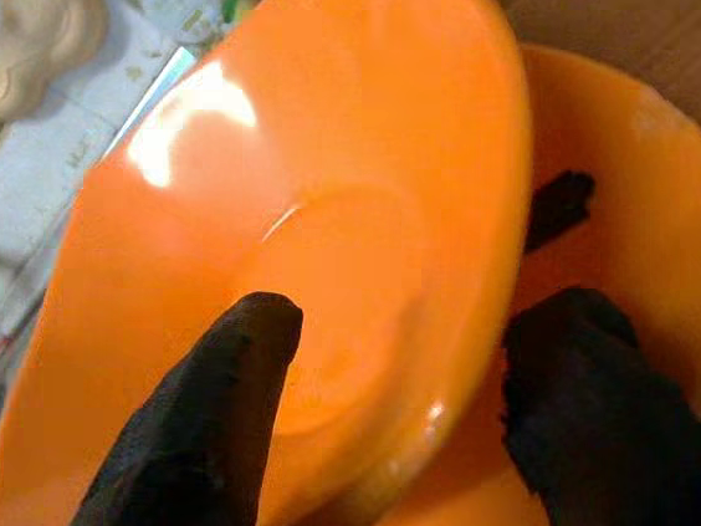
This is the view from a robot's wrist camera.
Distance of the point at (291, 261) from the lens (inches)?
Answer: 8.2 in or so.
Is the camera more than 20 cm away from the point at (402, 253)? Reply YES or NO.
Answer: NO
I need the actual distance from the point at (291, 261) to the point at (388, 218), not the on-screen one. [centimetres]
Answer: My estimate is 5.3 cm.
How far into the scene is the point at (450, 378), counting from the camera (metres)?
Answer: Depth: 0.068 m.
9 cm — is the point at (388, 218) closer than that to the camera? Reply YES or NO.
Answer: NO
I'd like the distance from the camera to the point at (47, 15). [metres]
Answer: The depth is 0.434 m.
